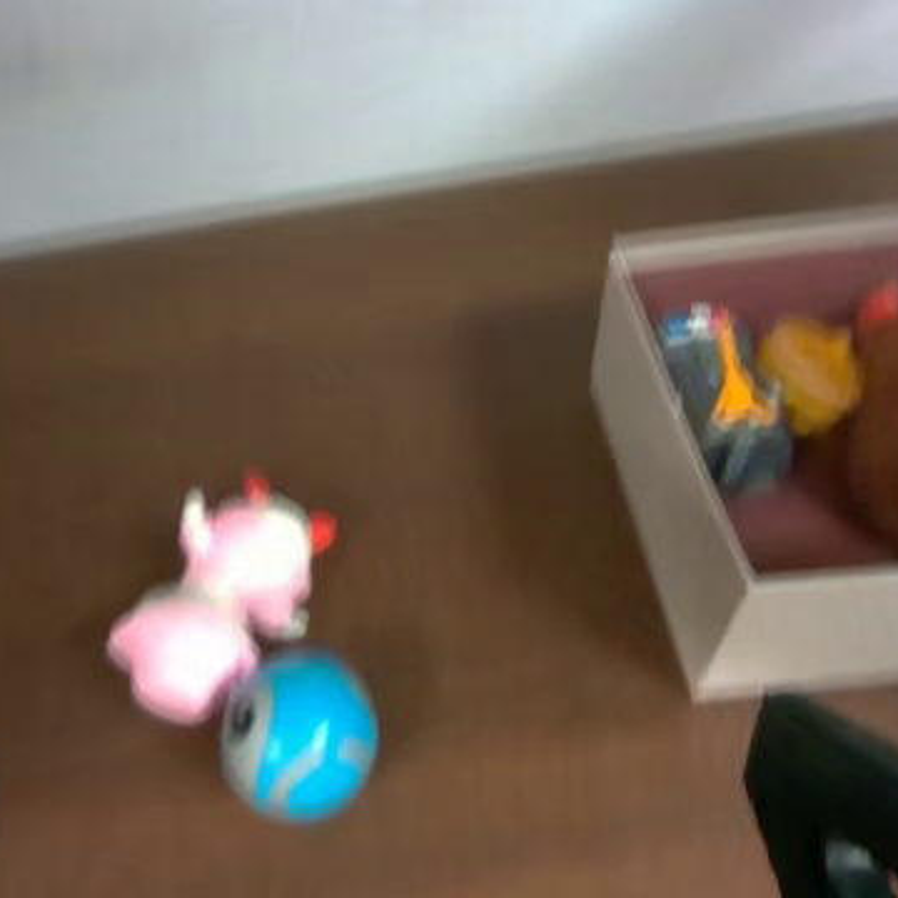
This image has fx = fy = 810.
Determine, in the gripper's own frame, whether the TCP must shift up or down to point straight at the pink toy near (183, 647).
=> down
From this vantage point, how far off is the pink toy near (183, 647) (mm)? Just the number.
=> 321
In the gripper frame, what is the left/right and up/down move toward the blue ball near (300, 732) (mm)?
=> 25 to the left; 144 down
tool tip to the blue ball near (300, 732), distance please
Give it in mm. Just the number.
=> 204
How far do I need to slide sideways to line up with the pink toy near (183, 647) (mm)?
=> 74 to the left
